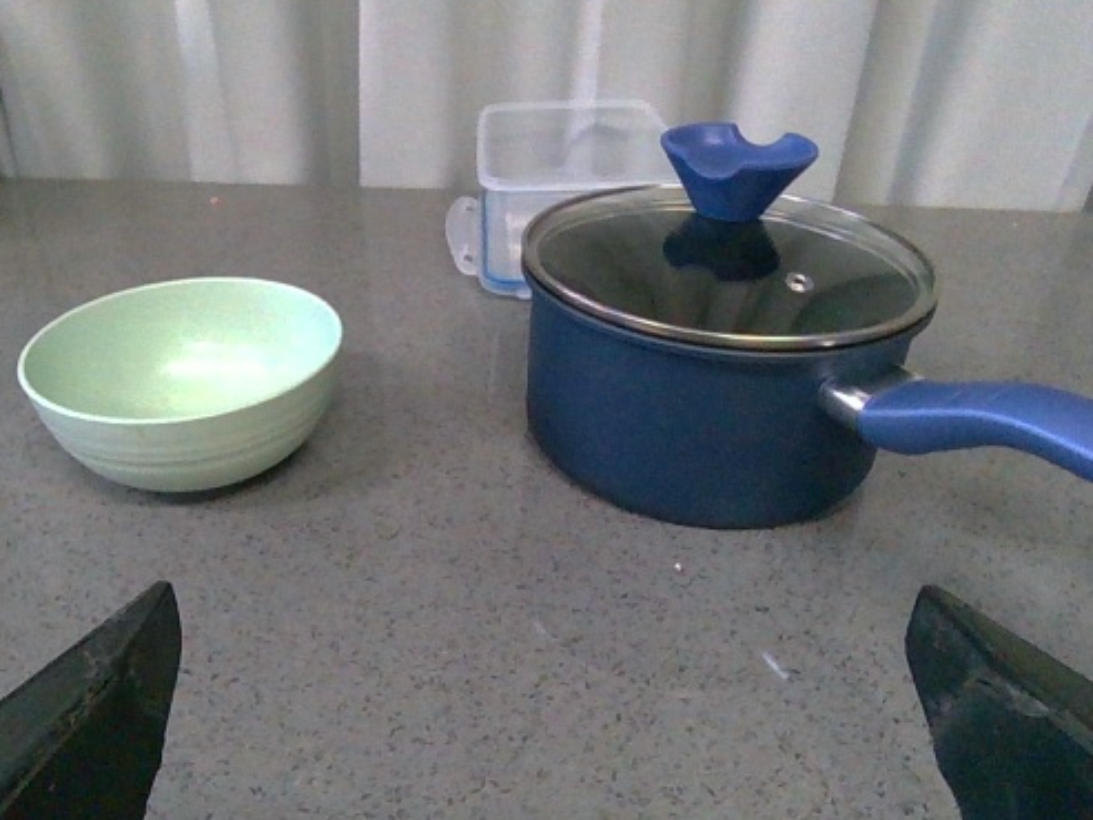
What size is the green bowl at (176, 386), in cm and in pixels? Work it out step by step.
Actual size ≈ 12.1 cm
Edges: (21, 384), (333, 384)
Size in pixels = 333 - 21 = 312 px
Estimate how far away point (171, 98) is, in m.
0.73
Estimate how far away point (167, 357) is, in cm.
42.5
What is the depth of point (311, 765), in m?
0.26
